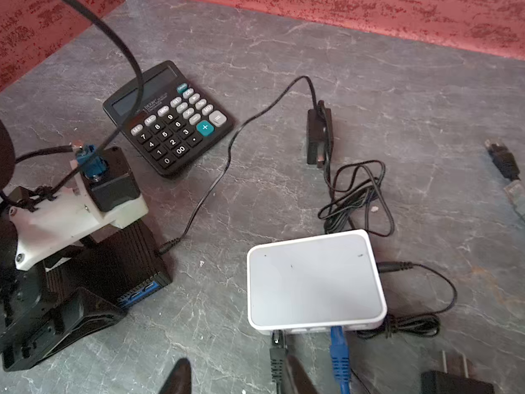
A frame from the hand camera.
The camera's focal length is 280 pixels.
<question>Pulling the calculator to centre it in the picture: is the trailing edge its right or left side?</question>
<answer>Left</answer>
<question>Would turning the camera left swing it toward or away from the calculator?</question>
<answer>Toward</answer>
